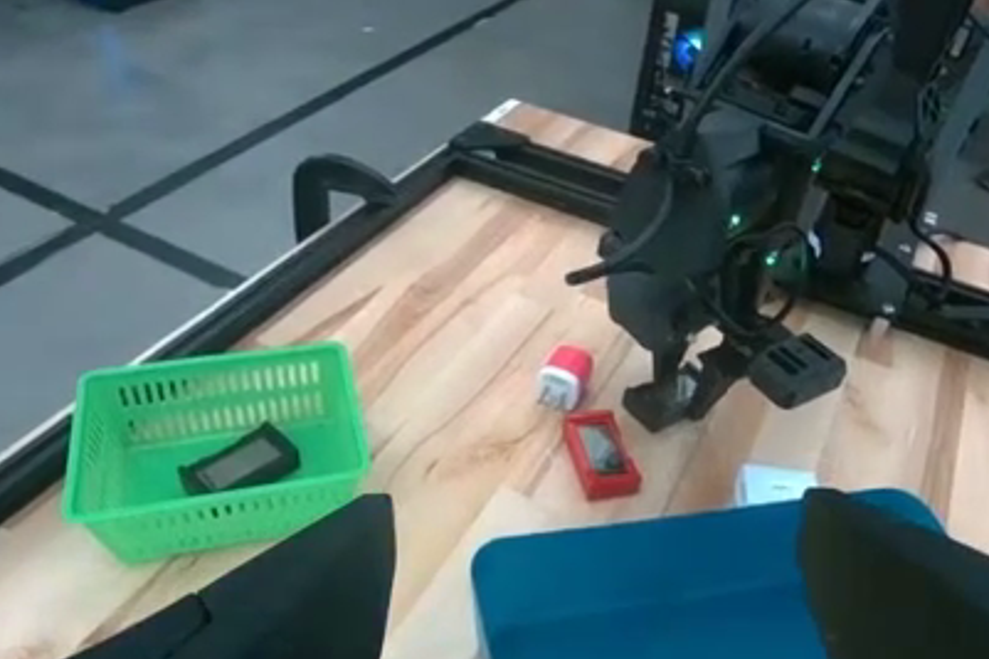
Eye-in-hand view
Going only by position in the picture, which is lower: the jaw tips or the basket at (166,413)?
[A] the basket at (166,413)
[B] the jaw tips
B
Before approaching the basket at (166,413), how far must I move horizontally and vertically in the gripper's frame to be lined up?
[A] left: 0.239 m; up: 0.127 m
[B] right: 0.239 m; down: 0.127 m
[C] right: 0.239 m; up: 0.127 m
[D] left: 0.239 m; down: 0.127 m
D
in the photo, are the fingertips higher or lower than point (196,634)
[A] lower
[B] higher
B
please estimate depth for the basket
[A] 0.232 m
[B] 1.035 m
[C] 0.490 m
C
